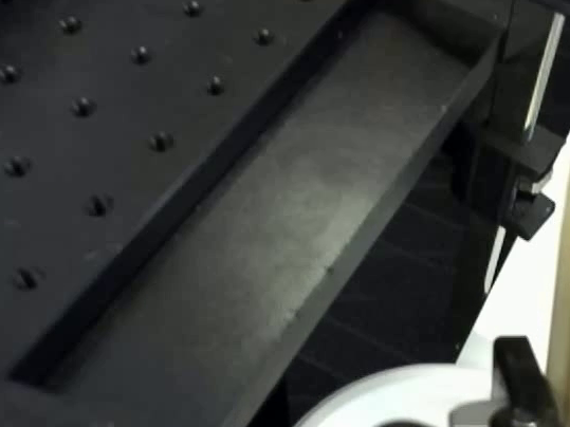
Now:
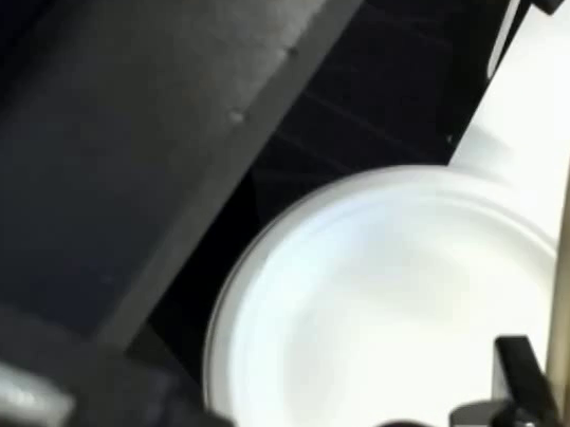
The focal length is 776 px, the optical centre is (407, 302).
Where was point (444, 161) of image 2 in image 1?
[452, 361]
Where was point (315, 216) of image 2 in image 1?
[343, 407]
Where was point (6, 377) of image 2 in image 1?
out of view
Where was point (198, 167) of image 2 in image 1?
[263, 349]
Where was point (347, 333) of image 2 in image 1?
out of view
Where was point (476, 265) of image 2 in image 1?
out of view
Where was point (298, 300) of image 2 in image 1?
out of view
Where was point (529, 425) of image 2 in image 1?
on the gripper
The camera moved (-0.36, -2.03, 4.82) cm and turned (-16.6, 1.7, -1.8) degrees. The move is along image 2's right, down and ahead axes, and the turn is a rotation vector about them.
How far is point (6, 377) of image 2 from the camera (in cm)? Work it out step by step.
Match in image 1: out of view, so can't triangulate
Depth by eye: about 7.7 cm
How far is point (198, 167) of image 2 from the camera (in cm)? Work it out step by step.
Match in image 1: (263, 349)
Lens distortion: small
Without the rotation = (263, 349) rotated by (16.6, -1.7, 1.8) degrees = (237, 115)
Parallax in y = 115 - 167 = -52 px
Pixels from centre = 115 - 302 = -187 px
Depth = (focal length * move down - pixels from centre * move ahead) / parallax = (776 * (-2.03) - (-187) * 4.82) / (-52) = (-1575.28 - (-901.34)) / (-52) = -673.94 / (-52) = 13.0 cm
